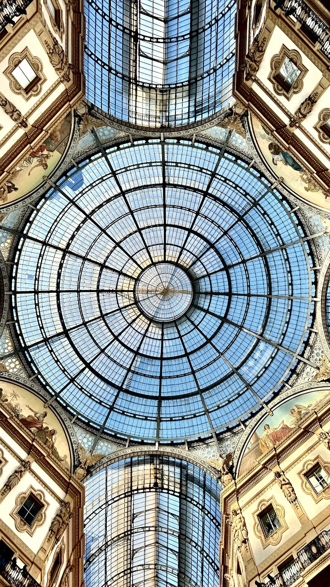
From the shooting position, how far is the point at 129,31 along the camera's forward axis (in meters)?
24.3

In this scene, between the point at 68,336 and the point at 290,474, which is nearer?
the point at 290,474

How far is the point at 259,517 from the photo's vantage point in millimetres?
20828

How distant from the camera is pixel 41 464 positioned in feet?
70.0

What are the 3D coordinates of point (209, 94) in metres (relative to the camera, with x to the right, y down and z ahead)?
(2.44, -10.76, 24.02)

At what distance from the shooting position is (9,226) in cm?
2359

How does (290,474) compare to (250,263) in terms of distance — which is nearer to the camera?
(290,474)

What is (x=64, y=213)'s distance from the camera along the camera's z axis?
84.1 ft

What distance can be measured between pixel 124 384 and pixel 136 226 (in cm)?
1029

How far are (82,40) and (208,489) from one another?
25030mm

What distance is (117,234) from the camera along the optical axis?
28.0 meters

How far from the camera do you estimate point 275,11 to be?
16.3m

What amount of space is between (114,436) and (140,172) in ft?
52.6

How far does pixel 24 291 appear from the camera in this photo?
25547 millimetres

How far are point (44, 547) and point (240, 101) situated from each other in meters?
21.5

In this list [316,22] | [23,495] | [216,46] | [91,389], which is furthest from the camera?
[91,389]

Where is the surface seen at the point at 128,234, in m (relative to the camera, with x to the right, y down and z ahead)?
(-2.35, -3.73, 28.30)

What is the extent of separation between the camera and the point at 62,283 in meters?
27.1

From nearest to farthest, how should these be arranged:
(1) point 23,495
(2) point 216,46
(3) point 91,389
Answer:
(1) point 23,495, (2) point 216,46, (3) point 91,389

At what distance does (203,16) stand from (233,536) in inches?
1067

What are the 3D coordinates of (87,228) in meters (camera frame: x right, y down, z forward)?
(-4.69, -3.94, 26.95)

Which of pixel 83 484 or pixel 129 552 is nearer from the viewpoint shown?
pixel 83 484

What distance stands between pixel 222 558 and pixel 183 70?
1028 inches
